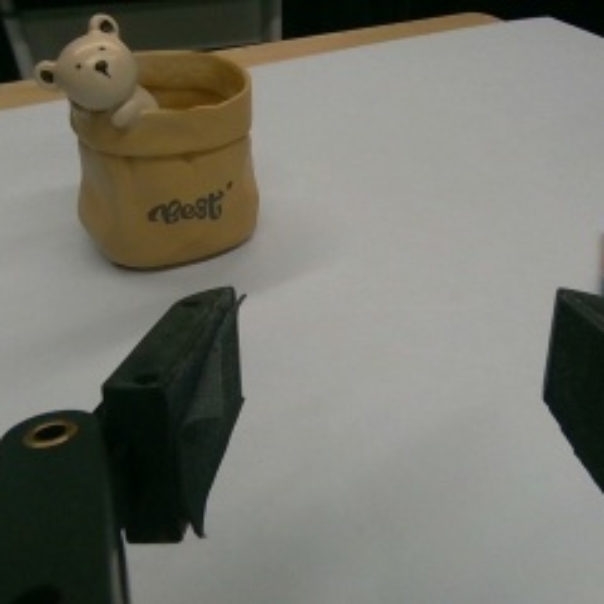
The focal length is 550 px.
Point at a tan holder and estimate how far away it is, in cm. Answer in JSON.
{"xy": [169, 182], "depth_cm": 23.0}
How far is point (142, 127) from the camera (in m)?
0.21
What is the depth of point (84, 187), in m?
0.24
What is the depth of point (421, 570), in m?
0.16
